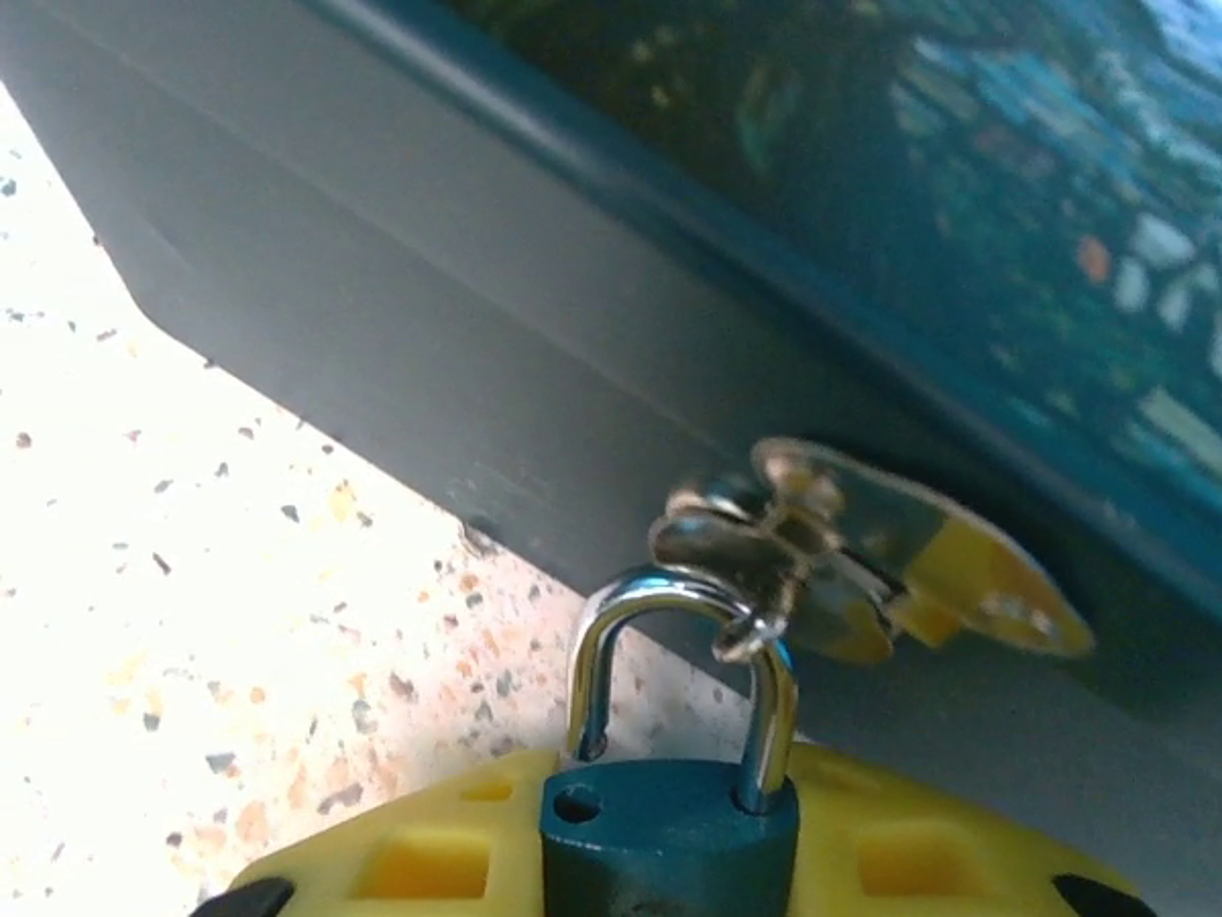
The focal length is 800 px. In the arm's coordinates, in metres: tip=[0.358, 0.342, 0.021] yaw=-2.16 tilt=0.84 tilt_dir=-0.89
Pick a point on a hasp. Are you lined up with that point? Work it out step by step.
Hasp: at (917, 561)
Spot straight below the gripper: (666, 793)
Error right in the picture ≈ -0.001 m
Error up in the picture ≈ 0.014 m
Picture right, in the arm's axes = (cos(yaw), sin(yaw)) = (cos(-2.16), sin(-2.16)) = (-0.556, -0.831)
Picture up, in the arm's axes = (-sin(yaw), cos(yaw)) = (0.831, -0.556)
Move = error right * picture right + error up * picture up = -0.001 * (-0.556, -0.831) + 0.014 * (0.831, -0.556) = (0.012, -0.007) m
New position = tip + move = (0.358, 0.342) + (0.012, -0.007) = (0.370, 0.335) m
Length of the move = sqrt(0.012^2 + (-0.007)^2) = 0.014 m
Lined up (within 0.02 m)? 0.014 < 0.02, so yes
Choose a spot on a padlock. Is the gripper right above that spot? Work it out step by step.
Padlock: at (669, 867)
Spot straight below the gripper: (666, 793)
Error right in the picture ≈ -0.007 m
Error up in the picture ≈ -0.006 m
Picture right, in the arm's axes = (cos(yaw), sin(yaw)) = (cos(-2.16), sin(-2.16)) = (-0.556, -0.831)
Picture up, in the arm's axes = (-sin(yaw), cos(yaw)) = (0.831, -0.556)
Move = error right * picture right + error up * picture up = -0.007 * (-0.556, -0.831) + (-0.006) * (0.831, -0.556) = (-0.001, 0.009) m
New position = tip + move = (0.358, 0.342) + (-0.001, 0.009) = (0.357, 0.351) m
Length of the move = sqrt((-0.001)^2 + 0.009^2) = 0.009 m
Lined up (within 0.02 m)? 0.009 < 0.02, so yes
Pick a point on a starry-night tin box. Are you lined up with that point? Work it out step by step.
Starry-night tin box: at (510, 349)
Spot straight below the gripper: (666, 793)
Error right in the picture ≈ -0.026 m
Error up in the picture ≈ 0.031 m
Picture right, in the arm's axes = (cos(yaw), sin(yaw)) = (cos(-2.16), sin(-2.16)) = (-0.556, -0.831)
Picture up, in the arm's axes = (-sin(yaw), cos(yaw)) = (0.831, -0.556)
Move = error right * picture right + error up * picture up = -0.026 * (-0.556, -0.831) + 0.031 * (0.831, -0.556) = (0.040, 0.004) m
New position = tip + move = (0.358, 0.342) + (0.040, 0.004) = (0.398, 0.346) m
Length of the move = sqrt(0.040^2 + 0.004^2) = 0.040 m
Lined up (within 0.02 m)? 0.040 >= 0.02, so no
